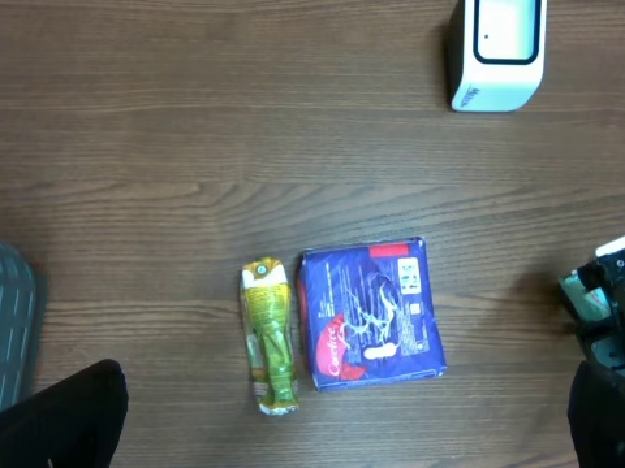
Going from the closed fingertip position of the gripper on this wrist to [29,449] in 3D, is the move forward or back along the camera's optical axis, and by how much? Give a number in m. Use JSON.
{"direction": "back", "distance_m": 0.023}

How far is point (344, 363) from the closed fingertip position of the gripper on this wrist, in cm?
28.5

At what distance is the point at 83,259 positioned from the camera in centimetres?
43.8

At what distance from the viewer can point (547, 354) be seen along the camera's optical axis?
0.432 metres

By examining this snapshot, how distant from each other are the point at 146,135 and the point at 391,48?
0.296m

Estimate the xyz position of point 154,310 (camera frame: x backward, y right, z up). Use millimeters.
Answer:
(-430, -156, -76)

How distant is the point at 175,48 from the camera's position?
0.487 metres

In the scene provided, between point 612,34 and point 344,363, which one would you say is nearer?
point 344,363

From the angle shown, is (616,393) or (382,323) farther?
(382,323)

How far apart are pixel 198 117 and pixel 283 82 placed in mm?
102

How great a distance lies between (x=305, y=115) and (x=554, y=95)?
0.303m

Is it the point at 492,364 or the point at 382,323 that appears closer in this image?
the point at 382,323

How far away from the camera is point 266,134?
0.470m

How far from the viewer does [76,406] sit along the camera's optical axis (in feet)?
0.271

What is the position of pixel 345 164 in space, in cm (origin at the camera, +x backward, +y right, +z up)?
(-46.6, 3.7, 7.7)

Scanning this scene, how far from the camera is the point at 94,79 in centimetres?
47.6

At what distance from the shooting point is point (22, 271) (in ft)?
1.281

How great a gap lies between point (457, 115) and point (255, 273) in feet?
0.976

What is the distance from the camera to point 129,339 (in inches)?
16.69

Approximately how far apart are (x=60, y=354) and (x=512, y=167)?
20.20 inches

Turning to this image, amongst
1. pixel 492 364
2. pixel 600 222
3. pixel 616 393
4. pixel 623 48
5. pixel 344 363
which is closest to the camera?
pixel 616 393

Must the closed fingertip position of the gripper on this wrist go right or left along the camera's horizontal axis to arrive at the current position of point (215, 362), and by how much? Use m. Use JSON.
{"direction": "left", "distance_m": 0.100}

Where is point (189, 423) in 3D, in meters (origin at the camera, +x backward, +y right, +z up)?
(-0.411, -0.117, -0.181)

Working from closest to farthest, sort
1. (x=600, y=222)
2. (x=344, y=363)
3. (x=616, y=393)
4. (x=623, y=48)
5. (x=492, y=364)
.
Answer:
(x=616, y=393)
(x=344, y=363)
(x=492, y=364)
(x=600, y=222)
(x=623, y=48)

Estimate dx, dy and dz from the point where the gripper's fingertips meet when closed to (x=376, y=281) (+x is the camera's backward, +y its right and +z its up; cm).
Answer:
(-28.9, 5.4, -0.9)

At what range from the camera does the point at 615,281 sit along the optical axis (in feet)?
1.063

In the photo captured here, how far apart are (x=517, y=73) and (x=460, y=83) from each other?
0.059 metres
